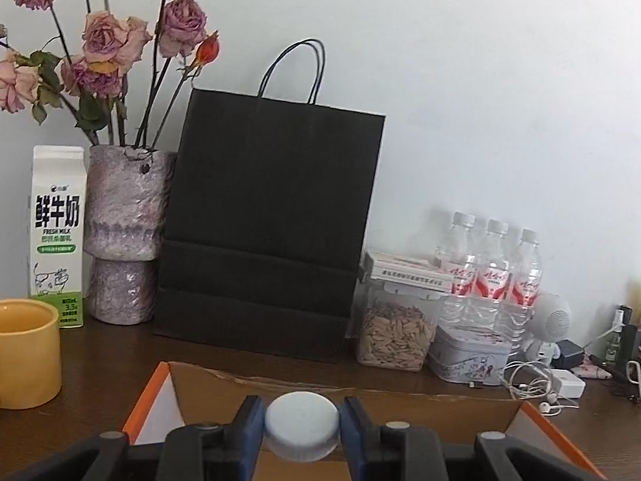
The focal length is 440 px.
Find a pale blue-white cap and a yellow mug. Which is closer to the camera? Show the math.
Pale blue-white cap: pixel (302, 427), depth: about 13.1 cm
Yellow mug: pixel (13, 354), depth: about 30.6 cm
Compare the depths: 13.1 < 30.6
Answer: pale blue-white cap
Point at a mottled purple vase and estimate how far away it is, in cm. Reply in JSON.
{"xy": [128, 236], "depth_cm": 51.7}
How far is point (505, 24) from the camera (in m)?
0.552
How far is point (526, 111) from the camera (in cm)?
59.3
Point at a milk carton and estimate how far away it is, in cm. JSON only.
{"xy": [58, 236], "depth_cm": 47.0}
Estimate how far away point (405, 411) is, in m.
0.354
